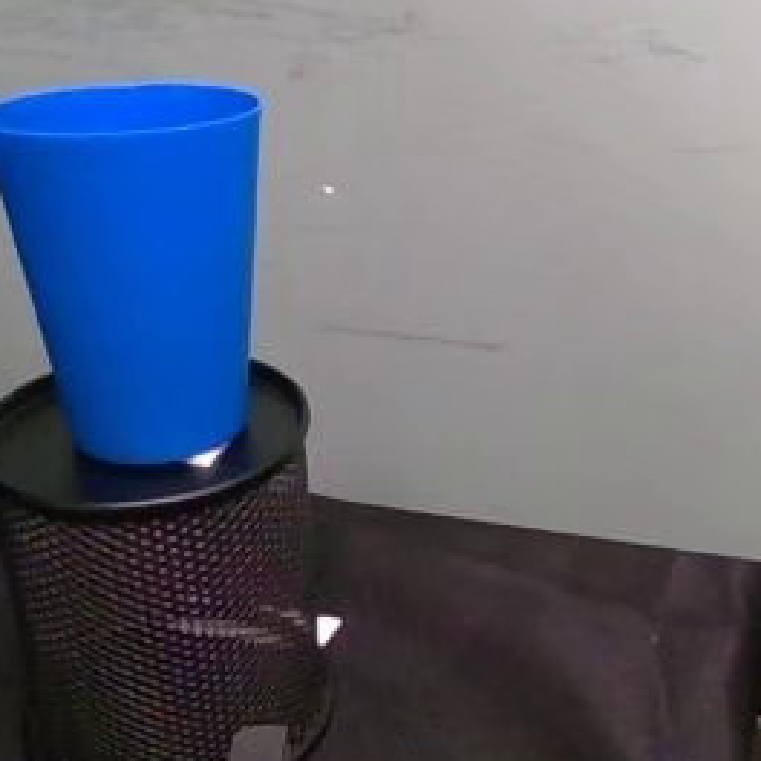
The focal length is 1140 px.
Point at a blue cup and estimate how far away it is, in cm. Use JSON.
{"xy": [131, 177], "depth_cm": 23.3}
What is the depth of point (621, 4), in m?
0.584
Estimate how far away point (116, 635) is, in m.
0.269
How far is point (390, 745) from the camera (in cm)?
31.9
